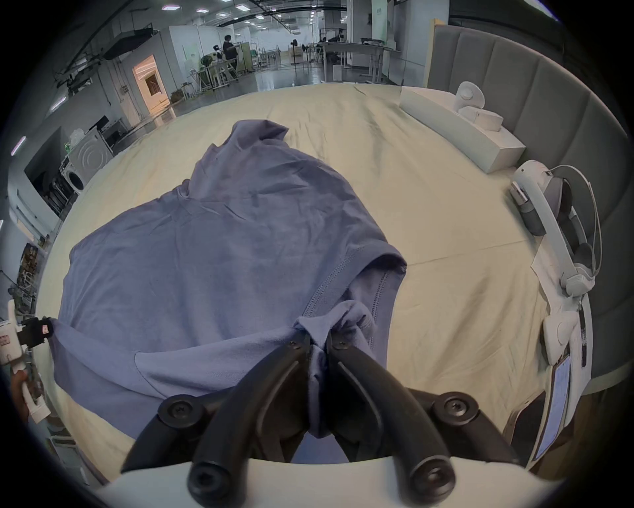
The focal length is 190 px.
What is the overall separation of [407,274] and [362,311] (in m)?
0.064

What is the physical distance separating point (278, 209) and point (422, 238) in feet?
0.508

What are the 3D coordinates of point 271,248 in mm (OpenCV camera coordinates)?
(-43, -5, 174)

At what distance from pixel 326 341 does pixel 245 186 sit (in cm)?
20.7

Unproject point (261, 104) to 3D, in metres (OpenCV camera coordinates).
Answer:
(-0.157, -0.421, 0.405)

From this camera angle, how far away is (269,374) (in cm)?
6.4

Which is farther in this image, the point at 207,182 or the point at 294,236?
the point at 207,182

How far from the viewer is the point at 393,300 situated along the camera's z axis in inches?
5.69

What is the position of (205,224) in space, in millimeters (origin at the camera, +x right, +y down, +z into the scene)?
(-130, -35, 194)

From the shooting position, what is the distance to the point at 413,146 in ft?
0.839

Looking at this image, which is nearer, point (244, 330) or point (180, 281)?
point (244, 330)

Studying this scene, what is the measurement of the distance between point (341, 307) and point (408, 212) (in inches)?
5.39

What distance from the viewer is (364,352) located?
0.082 m

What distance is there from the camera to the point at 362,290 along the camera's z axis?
0.479 ft

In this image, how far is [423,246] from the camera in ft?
0.548

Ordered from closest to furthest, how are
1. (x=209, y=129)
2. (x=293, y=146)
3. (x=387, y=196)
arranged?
(x=387, y=196) → (x=293, y=146) → (x=209, y=129)

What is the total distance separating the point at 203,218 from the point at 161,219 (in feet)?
0.275

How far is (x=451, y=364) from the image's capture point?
113mm

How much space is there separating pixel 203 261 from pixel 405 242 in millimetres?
204

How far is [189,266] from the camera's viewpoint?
16.8cm

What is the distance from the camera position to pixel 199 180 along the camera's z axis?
0.222 meters

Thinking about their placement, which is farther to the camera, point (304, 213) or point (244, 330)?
point (304, 213)

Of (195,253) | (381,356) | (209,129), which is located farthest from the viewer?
(209,129)
